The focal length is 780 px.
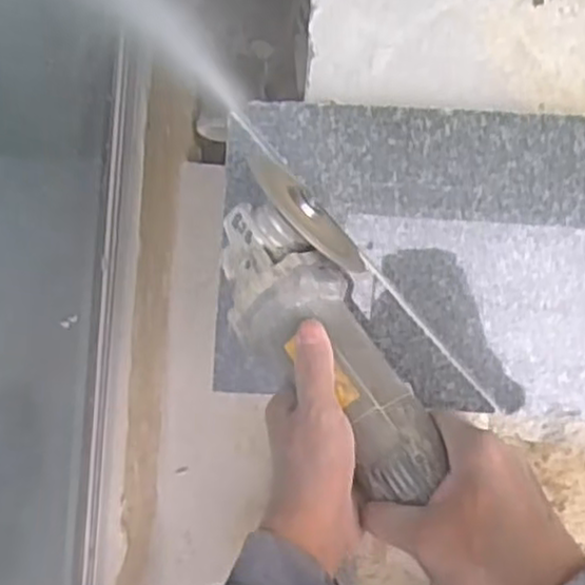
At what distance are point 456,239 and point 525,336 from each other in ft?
0.274

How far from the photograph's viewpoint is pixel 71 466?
86.1 cm

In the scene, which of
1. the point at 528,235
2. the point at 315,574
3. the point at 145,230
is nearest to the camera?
the point at 315,574

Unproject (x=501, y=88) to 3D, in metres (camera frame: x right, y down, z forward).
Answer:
(0.154, -0.151, 0.576)

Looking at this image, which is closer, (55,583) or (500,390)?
(500,390)

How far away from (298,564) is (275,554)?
0.047ft

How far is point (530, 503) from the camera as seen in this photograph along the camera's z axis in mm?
401

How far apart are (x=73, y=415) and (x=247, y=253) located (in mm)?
453

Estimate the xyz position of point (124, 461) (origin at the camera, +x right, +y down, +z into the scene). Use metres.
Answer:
(-0.212, 0.213, 0.982)

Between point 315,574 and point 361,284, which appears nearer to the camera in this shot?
point 315,574

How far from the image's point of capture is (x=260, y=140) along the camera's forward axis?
56.1 centimetres

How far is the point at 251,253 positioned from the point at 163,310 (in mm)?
652

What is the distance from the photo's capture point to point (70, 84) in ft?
2.601

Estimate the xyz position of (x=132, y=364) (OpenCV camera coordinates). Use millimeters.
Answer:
(-203, 91, 992)

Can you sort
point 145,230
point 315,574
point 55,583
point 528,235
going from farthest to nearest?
point 145,230 > point 55,583 > point 528,235 > point 315,574

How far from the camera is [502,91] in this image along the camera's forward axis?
1.888ft

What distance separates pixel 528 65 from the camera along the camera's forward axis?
0.572 metres

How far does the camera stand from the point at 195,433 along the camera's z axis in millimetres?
1181

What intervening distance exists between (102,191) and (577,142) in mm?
551

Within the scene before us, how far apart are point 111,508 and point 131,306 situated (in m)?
0.250

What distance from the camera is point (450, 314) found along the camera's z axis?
0.543m

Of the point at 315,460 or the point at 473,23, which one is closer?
the point at 315,460

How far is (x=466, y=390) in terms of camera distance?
0.542m
